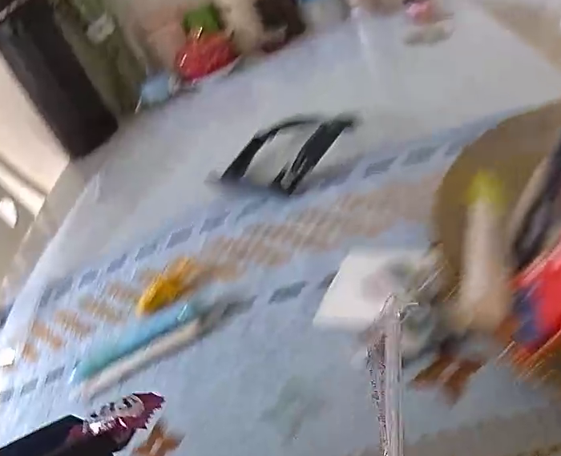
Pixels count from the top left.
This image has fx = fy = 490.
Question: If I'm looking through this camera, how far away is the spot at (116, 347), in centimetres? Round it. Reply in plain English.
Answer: From the lens, the spot at (116, 347) is about 39 centimetres away.

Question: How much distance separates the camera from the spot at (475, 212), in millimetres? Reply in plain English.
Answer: Looking through the camera, the spot at (475, 212) is about 261 millimetres away.

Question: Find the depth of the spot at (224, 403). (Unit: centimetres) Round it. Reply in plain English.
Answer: In camera coordinates, the spot at (224, 403) has a depth of 31 centimetres.

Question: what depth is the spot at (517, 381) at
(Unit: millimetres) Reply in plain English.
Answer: Along the camera's viewing axis, the spot at (517, 381) is 237 millimetres out.

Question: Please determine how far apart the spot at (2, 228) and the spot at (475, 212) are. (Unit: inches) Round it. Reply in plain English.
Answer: The Euclidean distance from the spot at (2, 228) to the spot at (475, 212) measures 31 inches.

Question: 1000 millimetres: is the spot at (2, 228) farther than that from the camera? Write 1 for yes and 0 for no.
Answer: 0

